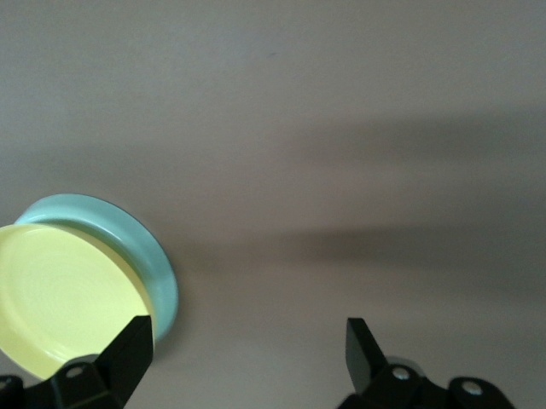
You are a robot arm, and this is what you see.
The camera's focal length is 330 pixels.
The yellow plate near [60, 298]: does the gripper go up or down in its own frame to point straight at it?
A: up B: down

B

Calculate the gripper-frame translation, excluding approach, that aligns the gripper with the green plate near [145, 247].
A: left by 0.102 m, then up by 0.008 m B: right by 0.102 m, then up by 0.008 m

A

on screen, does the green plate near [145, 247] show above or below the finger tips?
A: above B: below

A

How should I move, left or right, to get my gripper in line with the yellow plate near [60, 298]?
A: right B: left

B

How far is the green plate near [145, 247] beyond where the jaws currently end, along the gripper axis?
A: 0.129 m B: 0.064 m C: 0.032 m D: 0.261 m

A

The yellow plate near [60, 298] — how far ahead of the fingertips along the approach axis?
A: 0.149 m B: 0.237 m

A

